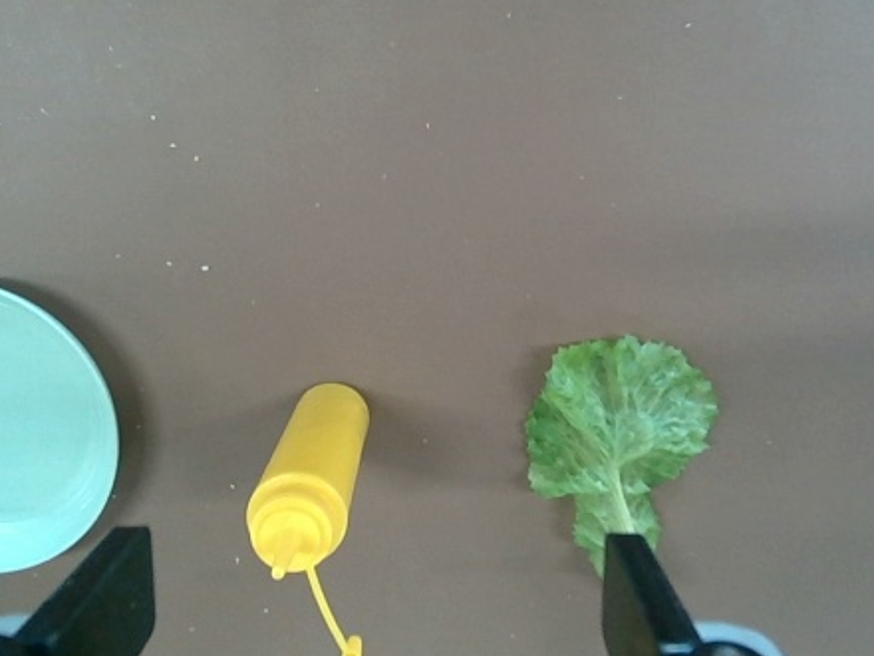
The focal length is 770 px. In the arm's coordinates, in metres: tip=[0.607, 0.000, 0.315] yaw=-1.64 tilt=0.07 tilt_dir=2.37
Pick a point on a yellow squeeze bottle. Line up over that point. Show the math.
Yellow squeeze bottle: pixel (296, 513)
Where the gripper would land: (437, 278)
Offset right in the image ≈ -0.060 m
Offset up in the image ≈ -0.080 m
Image right, in the arm's axes = (cos(yaw), sin(yaw)) = (cos(-1.64), sin(-1.64)) = (-0.069, -0.998)
Image up, in the arm's axes = (-sin(yaw), cos(yaw)) = (0.998, -0.069)
Move = offset right · image right + offset up · image up = -0.060 · (-0.069, -0.998) + (-0.080) · (0.998, -0.069) = (-0.076, 0.065) m
New position = tip + move = (0.607, 0.000) + (-0.076, 0.065) = (0.531, 0.065) m
Length of the move = √((-0.076)² + 0.065²) = 0.100 m
Lined up already (within 0.02 m)? 0.100 ≥ 0.02, so no
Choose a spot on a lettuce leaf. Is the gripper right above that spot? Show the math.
Lettuce leaf: pixel (622, 414)
Where the gripper would land: (437, 278)
Offset right in the image ≈ 0.112 m
Offset up in the image ≈ -0.080 m
Image right, in the arm's axes = (cos(yaw), sin(yaw)) = (cos(-1.64), sin(-1.64)) = (-0.069, -0.998)
Image up, in the arm's axes = (-sin(yaw), cos(yaw)) = (0.998, -0.069)
Move = offset right · image right + offset up · image up = 0.112 · (-0.069, -0.998) + (-0.080) · (0.998, -0.069) = (-0.088, -0.106) m
New position = tip + move = (0.607, 0.000) + (-0.088, -0.106) = (0.519, -0.106) m
Length of the move = √((-0.088)² + (-0.106)²) = 0.138 m
Lined up (within 0.02 m)? 0.138 ≥ 0.02, so no
